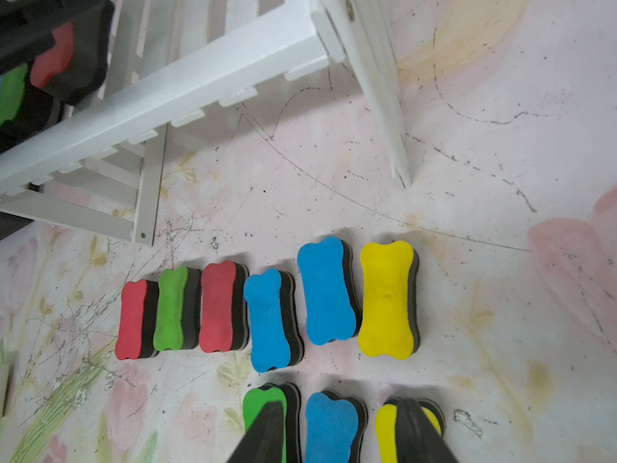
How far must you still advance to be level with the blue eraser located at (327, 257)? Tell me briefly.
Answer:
Still 5.3 inches.
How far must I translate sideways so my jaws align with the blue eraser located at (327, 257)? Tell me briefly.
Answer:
Should be 0.3 inches to the left.
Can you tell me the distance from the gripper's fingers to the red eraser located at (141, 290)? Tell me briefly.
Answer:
About 11.0 inches straight-line.
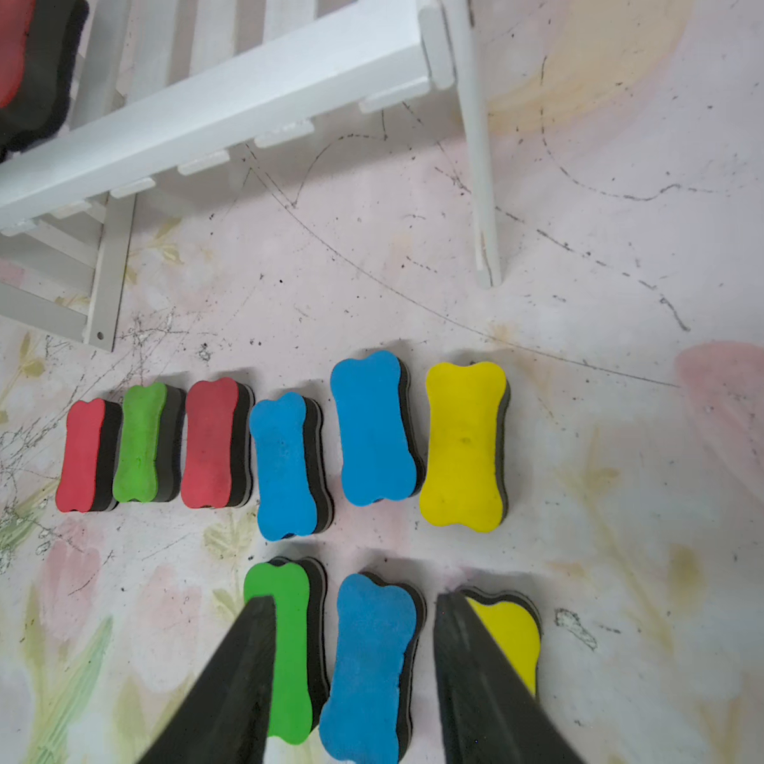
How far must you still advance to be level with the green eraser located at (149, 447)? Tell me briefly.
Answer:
Still 6.2 inches.
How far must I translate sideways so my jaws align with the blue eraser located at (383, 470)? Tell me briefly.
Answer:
Should be 0.6 inches to the right.
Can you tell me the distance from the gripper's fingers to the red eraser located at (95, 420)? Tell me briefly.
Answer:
About 10.4 inches straight-line.
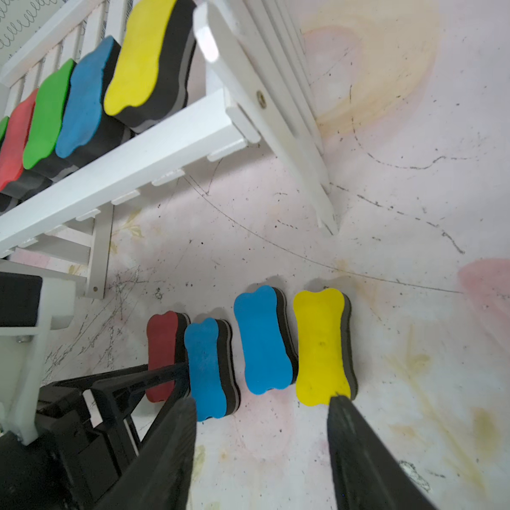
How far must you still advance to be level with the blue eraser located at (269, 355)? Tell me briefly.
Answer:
Still 3.6 inches.
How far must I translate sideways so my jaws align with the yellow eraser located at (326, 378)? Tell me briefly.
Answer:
Should be 1.7 inches to the right.
